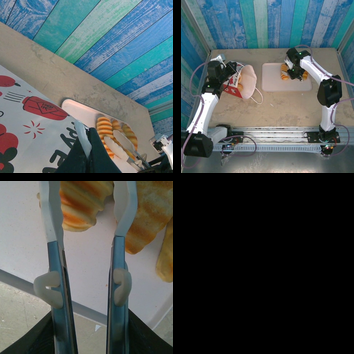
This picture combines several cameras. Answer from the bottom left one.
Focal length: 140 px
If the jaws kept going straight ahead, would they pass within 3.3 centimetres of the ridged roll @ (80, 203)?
no
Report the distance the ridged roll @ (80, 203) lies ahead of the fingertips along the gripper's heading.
75 millimetres
